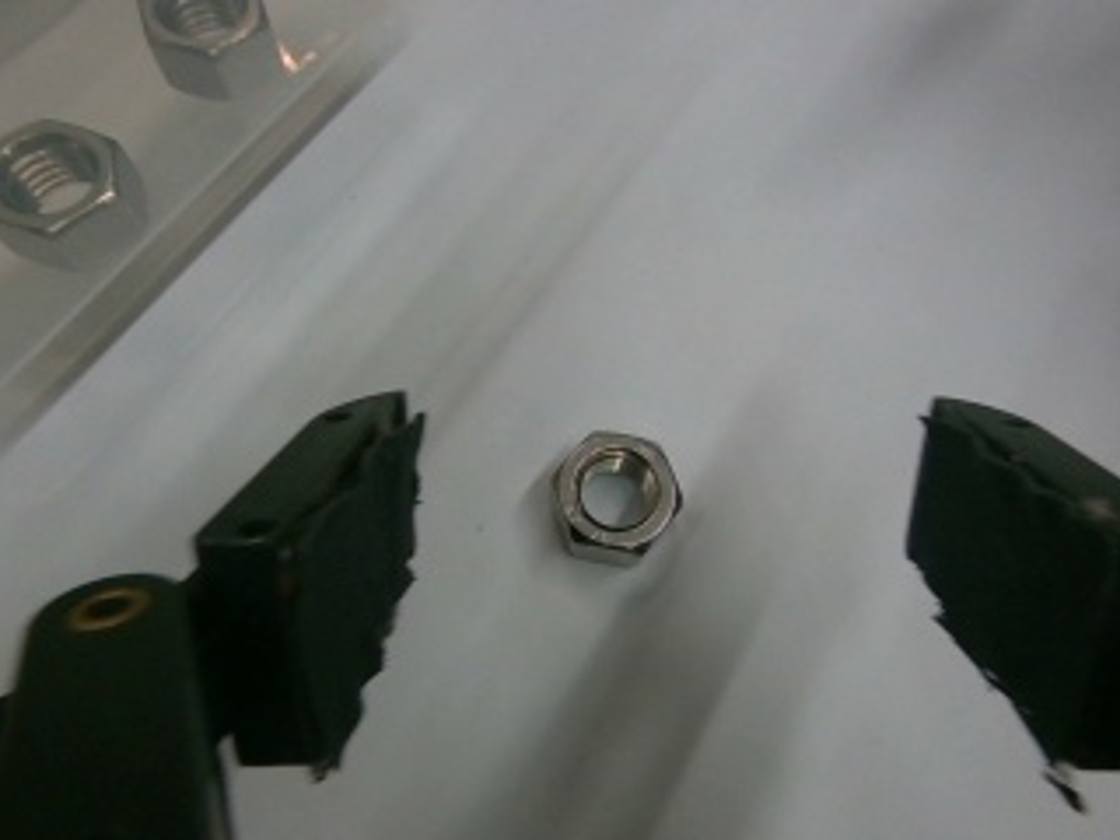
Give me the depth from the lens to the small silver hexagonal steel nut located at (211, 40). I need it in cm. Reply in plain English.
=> The small silver hexagonal steel nut located at (211, 40) sits about 12.5 centimetres away.
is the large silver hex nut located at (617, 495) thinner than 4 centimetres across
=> yes
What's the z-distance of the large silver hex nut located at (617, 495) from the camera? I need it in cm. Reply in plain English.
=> Its depth is about 14.2 centimetres.
